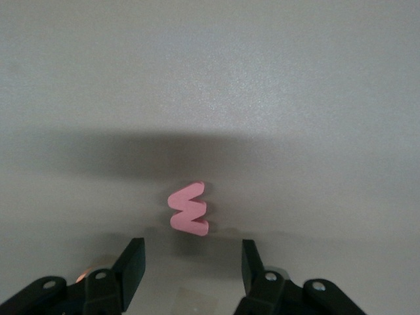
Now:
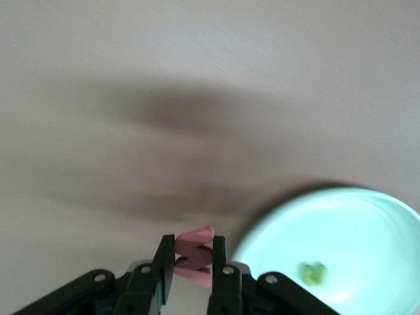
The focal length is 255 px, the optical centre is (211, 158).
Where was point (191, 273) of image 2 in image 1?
moved
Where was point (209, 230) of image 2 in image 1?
moved
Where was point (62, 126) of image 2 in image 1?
[319, 173]
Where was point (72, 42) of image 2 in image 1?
[341, 71]
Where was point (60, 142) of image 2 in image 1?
[315, 193]
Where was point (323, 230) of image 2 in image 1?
out of view
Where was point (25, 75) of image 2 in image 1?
[282, 115]
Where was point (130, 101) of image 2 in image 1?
[405, 132]
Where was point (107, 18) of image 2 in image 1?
[384, 39]
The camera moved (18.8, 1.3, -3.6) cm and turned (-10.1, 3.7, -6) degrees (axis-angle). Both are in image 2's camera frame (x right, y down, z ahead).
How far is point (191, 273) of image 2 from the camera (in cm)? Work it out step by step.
In image 1: it moved, so can't triangulate
Estimated depth ≈ 15.7 cm
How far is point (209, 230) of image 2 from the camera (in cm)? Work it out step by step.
In image 1: it moved, so can't triangulate
Estimated depth ≈ 15.4 cm
